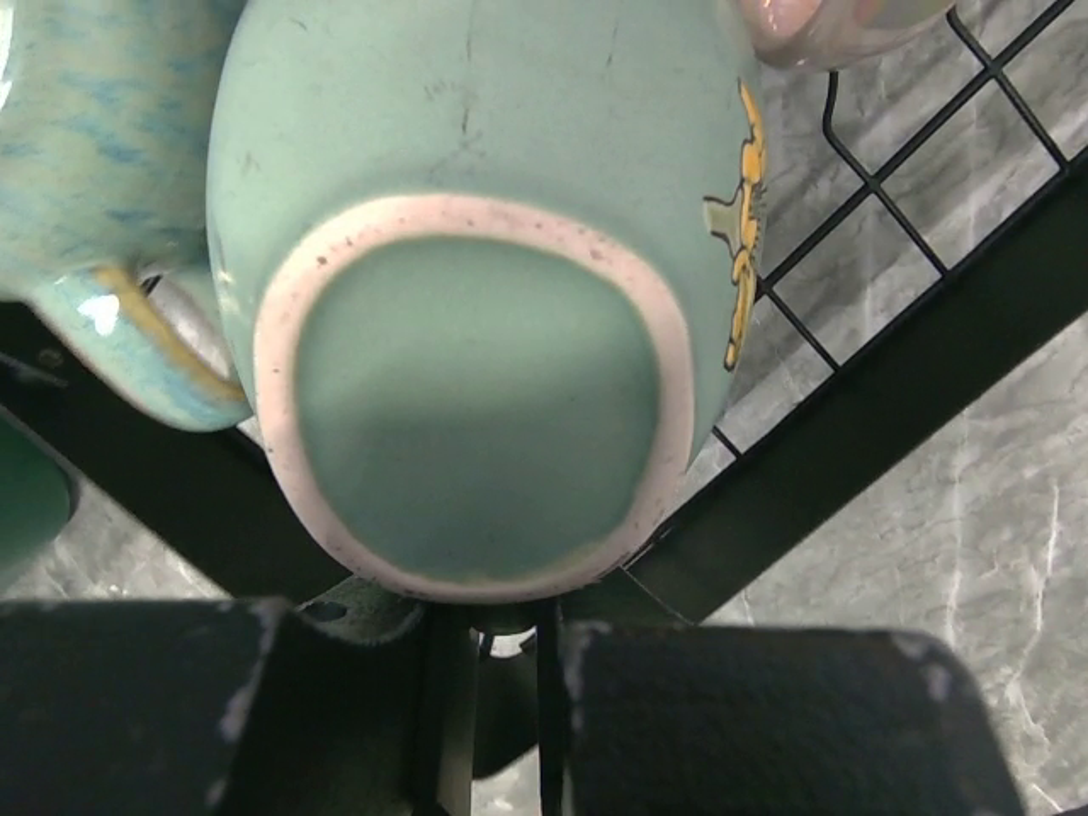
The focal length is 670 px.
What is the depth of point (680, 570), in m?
0.174
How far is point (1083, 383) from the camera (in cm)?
20.0
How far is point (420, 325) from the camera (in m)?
0.066
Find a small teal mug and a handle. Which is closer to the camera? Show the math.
Small teal mug: at (485, 213), depth ≈ 6.1 cm
Handle: at (96, 306), depth ≈ 12.2 cm
Compare the depths: 6.1 < 12.2
Answer: small teal mug
